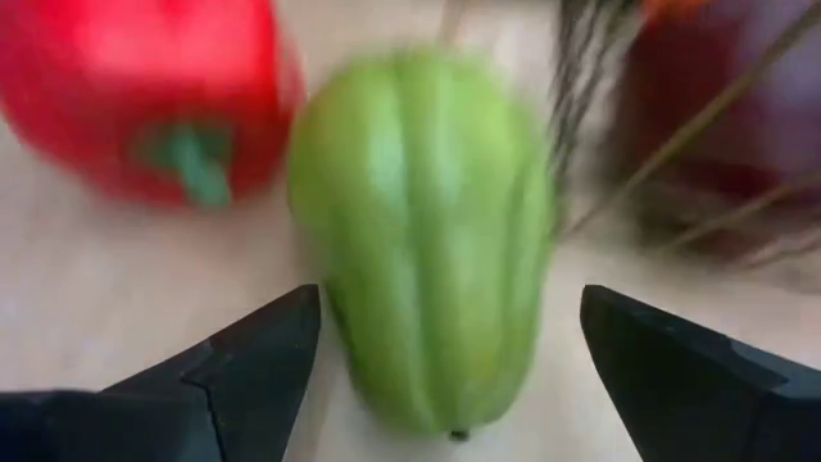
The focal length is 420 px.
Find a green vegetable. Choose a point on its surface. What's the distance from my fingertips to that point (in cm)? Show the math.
Where the fingertips would meet: pixel (453, 303), depth: about 10.9 cm
Green vegetable: pixel (423, 231), depth: about 8.7 cm
Forward = object depth - fingertip depth = 8.7 - 10.9 = -2.2 cm
Right of the fingertips: about -0.8 cm
Down from the fingertips: about -1.9 cm
Total distance = sqrt(forward^2 + right^2 + down^2) = sqrt((-2.2)^2 + (-0.8)^2 + (-1.9)^2) = 3.0 cm
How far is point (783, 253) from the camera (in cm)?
15.3
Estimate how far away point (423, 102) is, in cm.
8.9
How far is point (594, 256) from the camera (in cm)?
14.8
